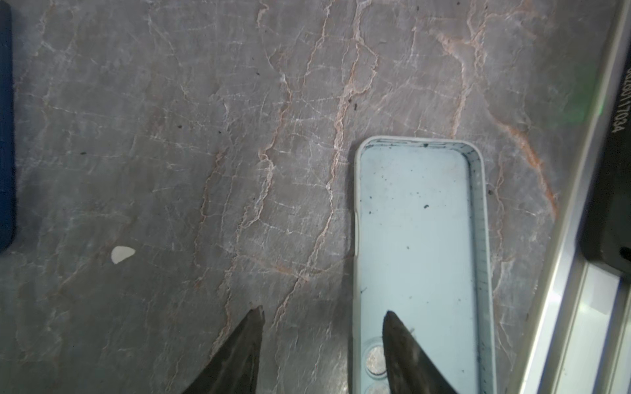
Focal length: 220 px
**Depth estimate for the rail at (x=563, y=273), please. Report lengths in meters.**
0.130 meters

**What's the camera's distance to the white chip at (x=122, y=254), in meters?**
0.122 meters

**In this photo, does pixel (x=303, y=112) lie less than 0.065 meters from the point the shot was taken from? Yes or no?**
no

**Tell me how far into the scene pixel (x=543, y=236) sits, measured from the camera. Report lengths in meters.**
0.134 meters

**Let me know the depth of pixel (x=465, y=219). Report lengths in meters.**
0.132 meters

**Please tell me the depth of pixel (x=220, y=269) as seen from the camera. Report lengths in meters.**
0.123 meters

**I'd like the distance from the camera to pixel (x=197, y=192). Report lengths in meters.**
0.127 meters

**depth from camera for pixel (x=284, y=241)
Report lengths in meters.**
0.127 meters

